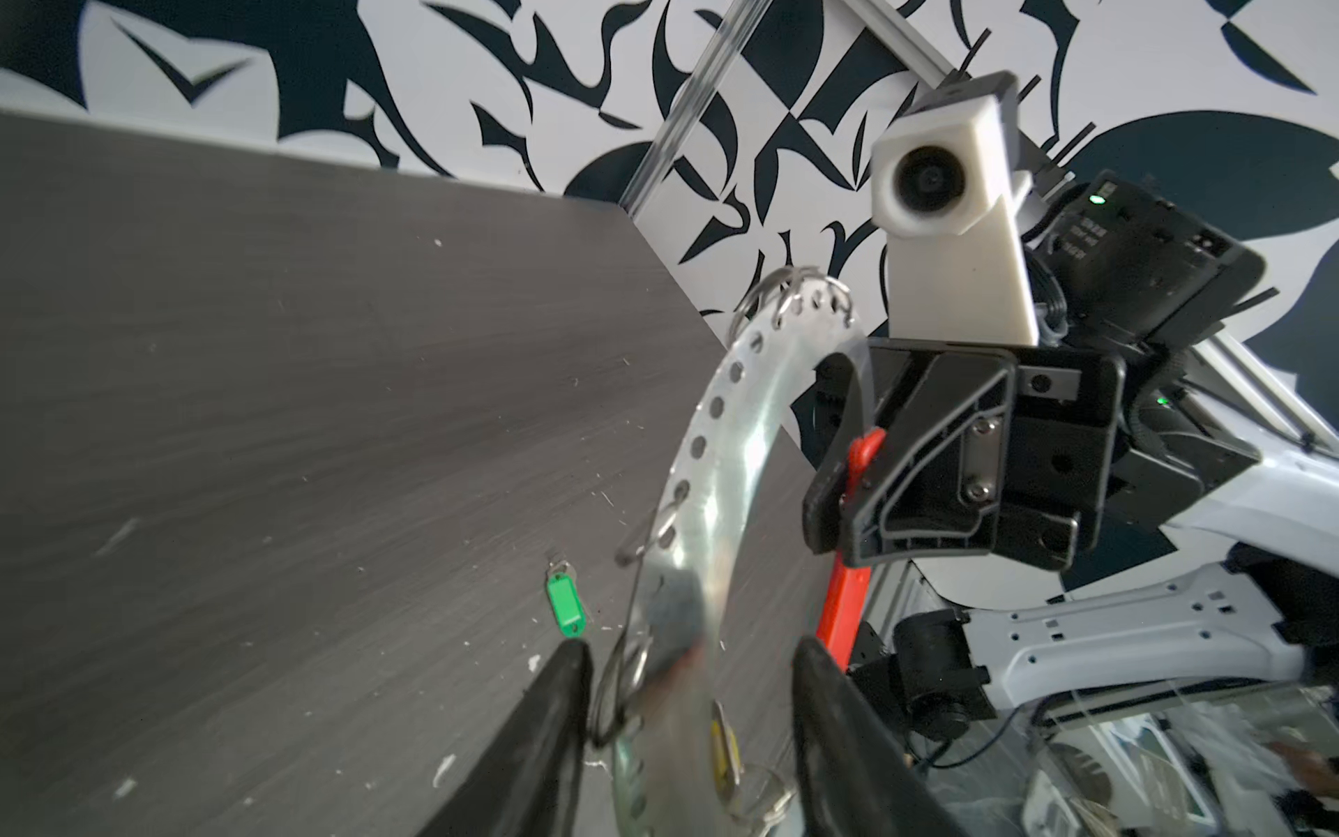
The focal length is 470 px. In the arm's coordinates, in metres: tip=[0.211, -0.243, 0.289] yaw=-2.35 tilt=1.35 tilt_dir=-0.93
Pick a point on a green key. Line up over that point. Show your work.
Green key: pixel (563, 605)
Going straight down, the gripper lands at: (683, 670)
Gap right in the picture ~ 0.071 m, after correcting for the viewing angle (in raw pixels, the point is left of the landing spot)
Gap up in the picture ~ 0.140 m
Picture right, in the arm's axes = (cos(yaw), sin(yaw)) = (cos(-2.35), sin(-2.35)) = (-0.703, -0.711)
Picture up, in the arm's axes = (-sin(yaw), cos(yaw)) = (0.711, -0.703)
Move = gap right * picture right + gap up * picture up = 0.071 * (-0.703, -0.711) + 0.140 * (0.711, -0.703) = (0.050, -0.149) m
Goal = tip + move = (0.211, -0.243) + (0.050, -0.149) = (0.261, -0.392) m
Length of the move = sqrt(0.050**2 + (-0.149)**2) = 0.157 m
Lined up before the move (within 0.02 m)? 0.157 >= 0.02, so no
